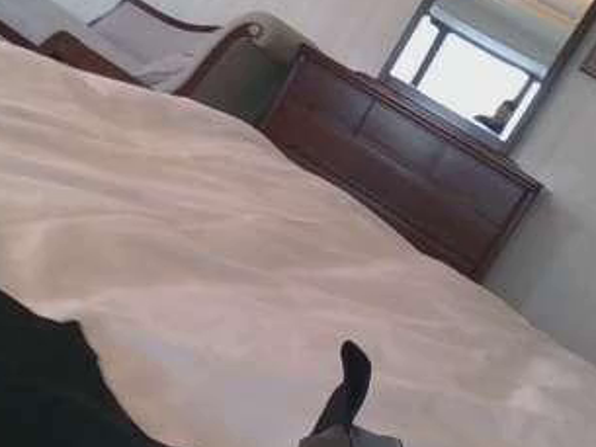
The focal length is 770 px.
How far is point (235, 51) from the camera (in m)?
2.951
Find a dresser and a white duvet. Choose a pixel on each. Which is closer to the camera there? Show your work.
Dresser: pixel (456, 198), depth ≈ 290.9 cm
White duvet: pixel (133, 213), depth ≈ 70.7 cm
Compare the depths: 70.7 < 290.9
Closer to the camera: white duvet
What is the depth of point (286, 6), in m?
3.545
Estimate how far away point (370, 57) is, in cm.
343.4
